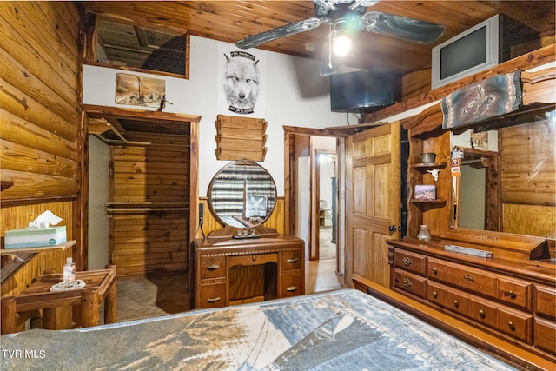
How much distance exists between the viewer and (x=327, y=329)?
118 cm

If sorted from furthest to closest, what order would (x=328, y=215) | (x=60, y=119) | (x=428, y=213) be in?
1. (x=328, y=215)
2. (x=428, y=213)
3. (x=60, y=119)

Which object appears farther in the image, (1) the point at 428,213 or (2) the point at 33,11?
(1) the point at 428,213

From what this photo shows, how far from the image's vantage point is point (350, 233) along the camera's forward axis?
346 centimetres

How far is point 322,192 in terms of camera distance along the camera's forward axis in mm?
8664

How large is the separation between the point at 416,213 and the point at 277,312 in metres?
2.05

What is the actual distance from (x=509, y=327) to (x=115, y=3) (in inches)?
155

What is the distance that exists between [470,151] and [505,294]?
3.92 feet

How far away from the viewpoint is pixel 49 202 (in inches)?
77.4

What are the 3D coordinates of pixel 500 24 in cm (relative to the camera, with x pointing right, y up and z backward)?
(193, 140, -237)

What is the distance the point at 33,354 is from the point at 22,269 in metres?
1.13

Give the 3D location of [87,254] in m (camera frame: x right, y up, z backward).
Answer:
(-1.87, -0.67, -2.67)

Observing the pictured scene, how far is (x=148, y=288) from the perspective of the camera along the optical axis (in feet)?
11.9

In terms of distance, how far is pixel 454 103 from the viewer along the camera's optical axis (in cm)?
233

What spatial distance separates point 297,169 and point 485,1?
3.37 meters

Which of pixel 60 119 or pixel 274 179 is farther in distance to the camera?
pixel 274 179

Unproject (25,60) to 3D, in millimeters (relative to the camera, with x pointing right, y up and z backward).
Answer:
(-1461, 724, -1580)

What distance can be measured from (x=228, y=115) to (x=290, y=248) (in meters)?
1.61

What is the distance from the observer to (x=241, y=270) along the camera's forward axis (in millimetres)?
3020

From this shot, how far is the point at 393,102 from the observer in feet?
11.2

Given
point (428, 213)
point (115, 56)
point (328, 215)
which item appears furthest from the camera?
point (328, 215)

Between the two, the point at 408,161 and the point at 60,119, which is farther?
the point at 408,161

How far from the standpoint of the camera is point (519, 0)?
2.20 metres
